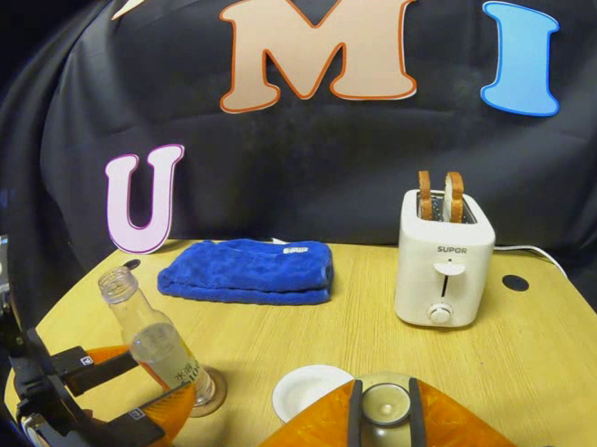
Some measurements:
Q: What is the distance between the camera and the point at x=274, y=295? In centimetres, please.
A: Around 47.9 centimetres.
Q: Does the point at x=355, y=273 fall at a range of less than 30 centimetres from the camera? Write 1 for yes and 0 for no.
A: 0
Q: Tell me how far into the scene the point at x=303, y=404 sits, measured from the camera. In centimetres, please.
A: Depth: 23.8 centimetres.
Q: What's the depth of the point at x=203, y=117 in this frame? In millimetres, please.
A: The point at x=203, y=117 sits about 611 millimetres away.
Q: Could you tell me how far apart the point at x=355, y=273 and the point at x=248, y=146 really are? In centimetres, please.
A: Roughly 38.8 centimetres.
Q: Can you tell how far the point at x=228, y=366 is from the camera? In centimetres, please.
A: I'd say 34.7 centimetres.
